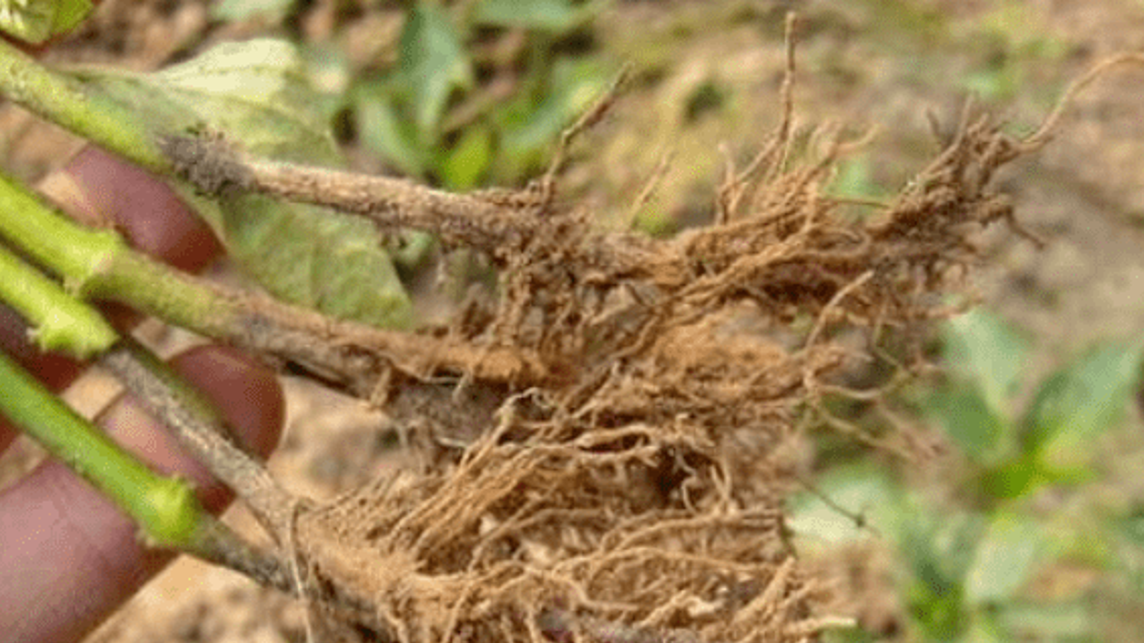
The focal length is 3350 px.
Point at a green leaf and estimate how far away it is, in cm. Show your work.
Position in the image: (278, 132)
Edges: (193, 59), (376, 323)
Size in pixels = √((376 − 193)² + (323 − 59)²) = 321 px
True size ≈ 4.1 cm
Depth = focal length × true size / size in pixels = 3350 × 4.1 / 321 = 42.8 cm
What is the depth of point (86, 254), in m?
0.414
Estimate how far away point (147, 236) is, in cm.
44.0
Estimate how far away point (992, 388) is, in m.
0.508
